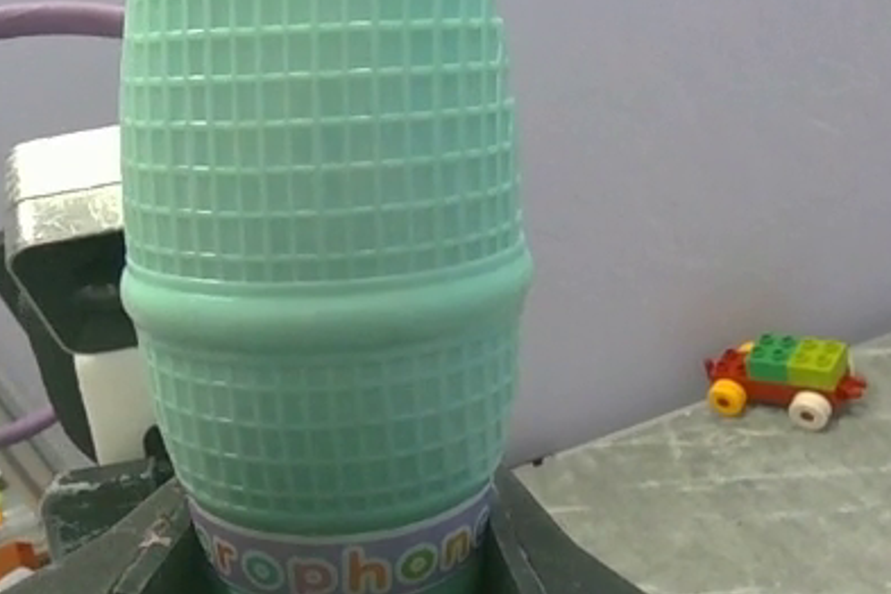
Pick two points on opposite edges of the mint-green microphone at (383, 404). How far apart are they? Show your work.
Actual size ≈ 3.6 cm
Opposite edges: (154, 408), (510, 402)
Size in the image = √((510 − 154)² + (408 − 402)²) = 356 px
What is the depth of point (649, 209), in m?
0.723
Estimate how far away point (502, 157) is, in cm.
9.2
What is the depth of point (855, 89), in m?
0.691
